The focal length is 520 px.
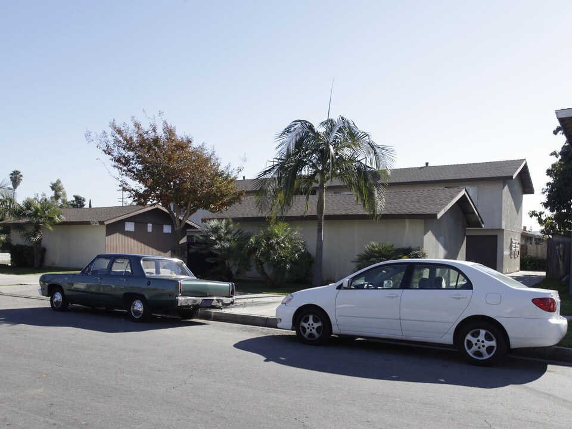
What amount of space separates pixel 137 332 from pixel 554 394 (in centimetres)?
709

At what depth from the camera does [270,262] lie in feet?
59.5

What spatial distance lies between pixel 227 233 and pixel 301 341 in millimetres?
11379

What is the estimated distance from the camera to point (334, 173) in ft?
51.8

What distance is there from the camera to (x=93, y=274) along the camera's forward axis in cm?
1217

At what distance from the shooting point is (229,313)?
482 inches

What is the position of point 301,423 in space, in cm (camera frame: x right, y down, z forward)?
(14, 198, 497)

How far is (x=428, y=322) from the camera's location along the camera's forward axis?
26.3 feet

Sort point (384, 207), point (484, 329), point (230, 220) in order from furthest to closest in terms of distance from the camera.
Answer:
point (230, 220)
point (384, 207)
point (484, 329)

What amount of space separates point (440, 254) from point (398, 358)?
1282cm

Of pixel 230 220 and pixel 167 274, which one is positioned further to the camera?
pixel 230 220

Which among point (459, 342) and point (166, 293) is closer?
point (459, 342)

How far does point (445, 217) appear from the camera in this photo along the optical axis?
21011mm

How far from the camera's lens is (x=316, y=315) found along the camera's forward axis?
9.04m

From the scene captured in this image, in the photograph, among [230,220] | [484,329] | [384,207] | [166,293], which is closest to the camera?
[484,329]

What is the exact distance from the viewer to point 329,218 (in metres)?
20.0

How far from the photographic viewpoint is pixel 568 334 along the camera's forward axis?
31.4 feet

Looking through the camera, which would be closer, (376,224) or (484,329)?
(484,329)

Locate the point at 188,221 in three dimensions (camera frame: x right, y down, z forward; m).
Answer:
(-5.35, 0.41, 28.73)

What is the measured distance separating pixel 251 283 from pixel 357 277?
39.6ft

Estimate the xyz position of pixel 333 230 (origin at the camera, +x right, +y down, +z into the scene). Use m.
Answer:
(1.86, 0.62, 20.57)

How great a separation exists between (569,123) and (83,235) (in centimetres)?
2313

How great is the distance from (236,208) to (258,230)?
2828 mm
